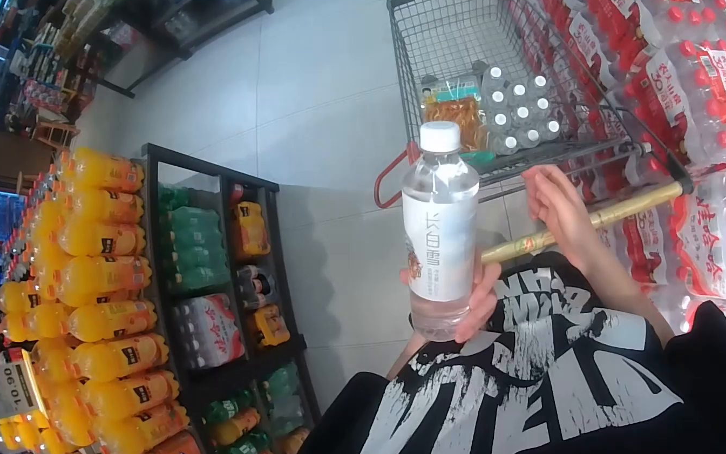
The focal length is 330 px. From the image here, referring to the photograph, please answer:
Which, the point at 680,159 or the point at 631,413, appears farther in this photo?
the point at 680,159

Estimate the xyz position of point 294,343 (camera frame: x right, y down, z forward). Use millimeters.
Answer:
(-341, 547, 1503)

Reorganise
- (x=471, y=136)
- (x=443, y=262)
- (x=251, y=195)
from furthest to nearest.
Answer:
(x=251, y=195) > (x=471, y=136) > (x=443, y=262)

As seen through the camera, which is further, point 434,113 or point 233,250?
point 233,250

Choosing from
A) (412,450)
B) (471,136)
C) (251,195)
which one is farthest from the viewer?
(251,195)

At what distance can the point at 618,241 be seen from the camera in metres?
0.74

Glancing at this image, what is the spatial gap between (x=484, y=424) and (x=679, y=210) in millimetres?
622

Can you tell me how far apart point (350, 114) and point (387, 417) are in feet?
4.93

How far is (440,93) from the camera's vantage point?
91.0 cm

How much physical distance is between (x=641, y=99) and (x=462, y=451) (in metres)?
0.75

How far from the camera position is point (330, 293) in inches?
61.20

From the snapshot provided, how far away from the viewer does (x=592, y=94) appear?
0.66 m

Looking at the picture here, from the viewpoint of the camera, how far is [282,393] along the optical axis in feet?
4.20

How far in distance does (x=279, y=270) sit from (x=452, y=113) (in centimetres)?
107.2

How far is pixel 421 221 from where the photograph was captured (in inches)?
9.93

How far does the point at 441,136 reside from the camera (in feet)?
0.75

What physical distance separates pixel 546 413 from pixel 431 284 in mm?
147

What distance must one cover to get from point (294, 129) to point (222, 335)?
109.2 centimetres

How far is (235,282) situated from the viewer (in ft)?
3.96

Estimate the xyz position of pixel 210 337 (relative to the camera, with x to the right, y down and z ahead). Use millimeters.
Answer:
(-540, 371, 1020)

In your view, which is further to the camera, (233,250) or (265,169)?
(265,169)

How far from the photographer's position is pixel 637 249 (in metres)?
0.64

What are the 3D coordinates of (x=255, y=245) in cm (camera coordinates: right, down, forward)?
(-46.6, 8.0, 139.0)
